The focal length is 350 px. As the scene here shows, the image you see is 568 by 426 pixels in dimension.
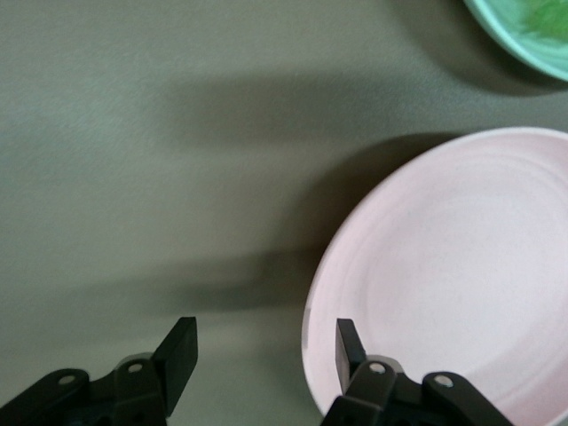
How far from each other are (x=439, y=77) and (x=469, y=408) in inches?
5.91

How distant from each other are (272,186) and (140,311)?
10.0 cm

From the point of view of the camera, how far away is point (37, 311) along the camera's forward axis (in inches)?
7.06

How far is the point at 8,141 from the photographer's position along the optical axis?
15.5 cm

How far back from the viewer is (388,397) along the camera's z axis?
0.099 m

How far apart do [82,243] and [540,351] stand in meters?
0.287

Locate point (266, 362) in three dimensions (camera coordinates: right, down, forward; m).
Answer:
(-0.012, 0.088, 0.208)

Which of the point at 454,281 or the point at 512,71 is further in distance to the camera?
the point at 454,281

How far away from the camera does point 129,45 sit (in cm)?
15.1

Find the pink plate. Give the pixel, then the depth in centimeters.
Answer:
(461, 276), 20.9 centimeters

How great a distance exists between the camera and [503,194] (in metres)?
0.197

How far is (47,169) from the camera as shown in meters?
0.161

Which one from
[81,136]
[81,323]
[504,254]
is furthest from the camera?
[504,254]

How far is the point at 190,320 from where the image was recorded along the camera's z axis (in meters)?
0.151

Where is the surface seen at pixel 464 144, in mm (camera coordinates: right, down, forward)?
(88, -36, 170)

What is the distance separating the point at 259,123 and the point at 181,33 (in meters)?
0.052

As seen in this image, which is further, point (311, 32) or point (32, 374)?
point (32, 374)

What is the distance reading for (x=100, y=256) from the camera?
6.93 inches
